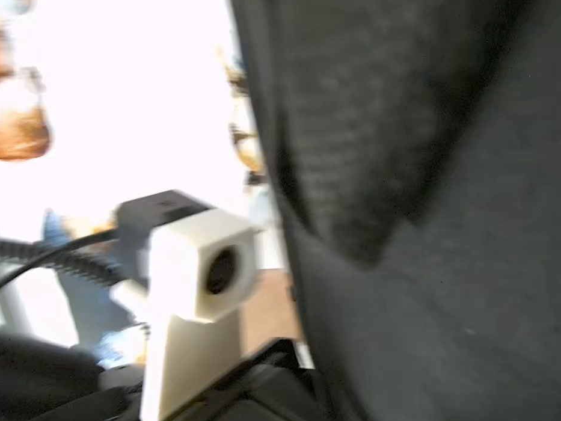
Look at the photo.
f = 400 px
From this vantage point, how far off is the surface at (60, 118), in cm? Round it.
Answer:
~68 cm
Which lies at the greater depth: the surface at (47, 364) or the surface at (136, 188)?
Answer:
the surface at (136, 188)
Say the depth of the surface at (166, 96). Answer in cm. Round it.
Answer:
~69 cm
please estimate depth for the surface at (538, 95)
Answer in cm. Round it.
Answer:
~4 cm
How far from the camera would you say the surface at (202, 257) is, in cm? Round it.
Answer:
~14 cm
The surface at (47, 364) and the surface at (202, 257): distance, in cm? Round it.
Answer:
~11 cm
